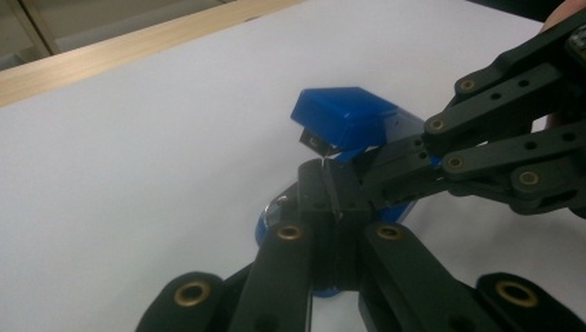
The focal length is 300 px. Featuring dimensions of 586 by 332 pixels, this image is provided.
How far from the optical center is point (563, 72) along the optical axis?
109 mm

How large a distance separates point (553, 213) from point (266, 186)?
18.1 centimetres

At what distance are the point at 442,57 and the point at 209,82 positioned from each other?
23.9 centimetres

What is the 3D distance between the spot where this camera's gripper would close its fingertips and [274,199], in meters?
0.060

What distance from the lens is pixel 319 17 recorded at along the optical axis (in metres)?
0.363

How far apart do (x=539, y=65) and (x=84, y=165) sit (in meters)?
0.245

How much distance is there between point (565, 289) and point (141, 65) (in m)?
0.341

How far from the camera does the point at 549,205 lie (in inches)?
3.95

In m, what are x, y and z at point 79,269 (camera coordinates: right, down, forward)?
(-0.108, 0.052, 0.150)

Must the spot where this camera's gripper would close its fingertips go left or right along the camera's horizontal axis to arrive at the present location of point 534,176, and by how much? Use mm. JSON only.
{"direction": "right", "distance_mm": 68}

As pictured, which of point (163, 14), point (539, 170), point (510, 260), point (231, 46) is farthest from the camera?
point (163, 14)

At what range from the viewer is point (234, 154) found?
0.207 m

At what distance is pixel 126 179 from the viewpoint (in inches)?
7.39

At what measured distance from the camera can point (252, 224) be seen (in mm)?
171

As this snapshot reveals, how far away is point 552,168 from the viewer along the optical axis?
9.5 cm

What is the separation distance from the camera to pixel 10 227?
16.2cm

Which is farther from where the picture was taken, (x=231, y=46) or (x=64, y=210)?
(x=231, y=46)

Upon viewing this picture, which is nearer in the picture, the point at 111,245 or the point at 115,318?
the point at 115,318

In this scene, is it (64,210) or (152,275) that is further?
(64,210)

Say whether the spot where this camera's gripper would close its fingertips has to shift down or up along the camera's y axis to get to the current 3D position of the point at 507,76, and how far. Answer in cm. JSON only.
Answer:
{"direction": "up", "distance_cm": 4.3}

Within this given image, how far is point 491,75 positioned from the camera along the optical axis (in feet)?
0.398

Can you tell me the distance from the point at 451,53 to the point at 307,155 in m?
0.225

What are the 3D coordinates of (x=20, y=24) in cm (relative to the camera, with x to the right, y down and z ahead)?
(-94.2, -49.0, 103.1)

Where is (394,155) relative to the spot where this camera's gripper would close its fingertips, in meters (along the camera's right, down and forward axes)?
(0.031, -0.012, 0.007)

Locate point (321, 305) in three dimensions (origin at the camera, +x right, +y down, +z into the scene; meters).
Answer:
(0.013, 0.067, 0.144)

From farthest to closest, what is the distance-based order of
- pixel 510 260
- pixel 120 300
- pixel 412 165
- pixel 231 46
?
pixel 231 46
pixel 510 260
pixel 120 300
pixel 412 165

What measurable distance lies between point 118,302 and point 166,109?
0.144 meters
